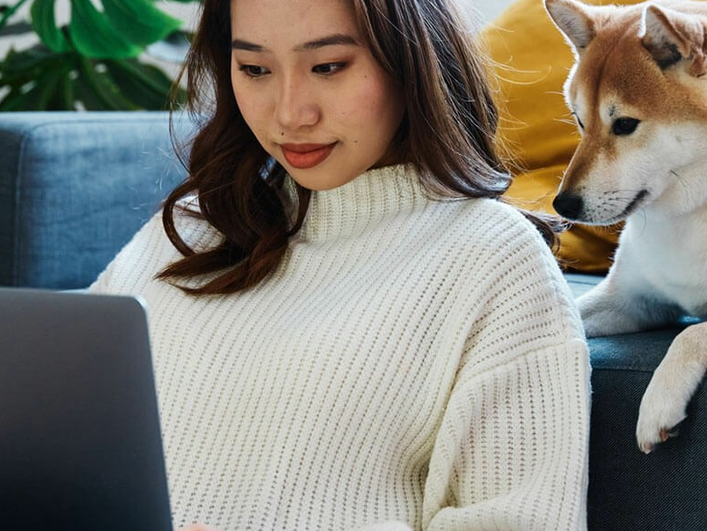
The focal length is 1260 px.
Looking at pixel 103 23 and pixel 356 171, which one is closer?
pixel 356 171

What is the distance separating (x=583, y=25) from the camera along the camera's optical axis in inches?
48.4

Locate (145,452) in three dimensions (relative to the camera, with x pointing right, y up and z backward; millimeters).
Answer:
(-122, -109, -733)

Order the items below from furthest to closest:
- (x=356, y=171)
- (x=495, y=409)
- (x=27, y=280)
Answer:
(x=27, y=280), (x=356, y=171), (x=495, y=409)

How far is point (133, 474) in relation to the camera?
74 centimetres

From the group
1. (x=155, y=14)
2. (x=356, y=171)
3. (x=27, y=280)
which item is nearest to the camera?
(x=356, y=171)

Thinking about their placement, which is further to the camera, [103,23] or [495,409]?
[103,23]

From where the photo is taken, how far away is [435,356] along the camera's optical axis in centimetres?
105

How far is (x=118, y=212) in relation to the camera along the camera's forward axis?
71.4 inches

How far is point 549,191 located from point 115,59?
0.91 meters

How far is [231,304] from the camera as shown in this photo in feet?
3.85

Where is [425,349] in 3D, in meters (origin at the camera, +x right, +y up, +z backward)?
(0.06, -0.07, -1.06)

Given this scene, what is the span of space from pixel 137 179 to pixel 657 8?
0.96 metres

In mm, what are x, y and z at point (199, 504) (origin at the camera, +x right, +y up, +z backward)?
(-130, -201, -1057)

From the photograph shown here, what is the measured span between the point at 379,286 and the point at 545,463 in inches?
8.5

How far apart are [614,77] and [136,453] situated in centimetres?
63

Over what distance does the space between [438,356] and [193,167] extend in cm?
40

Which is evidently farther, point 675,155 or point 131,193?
point 131,193

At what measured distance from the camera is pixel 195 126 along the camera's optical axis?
1.42 m

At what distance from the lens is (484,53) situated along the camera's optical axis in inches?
50.7

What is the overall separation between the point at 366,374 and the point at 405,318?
6cm

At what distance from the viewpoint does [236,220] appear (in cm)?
125

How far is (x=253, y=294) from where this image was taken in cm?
118
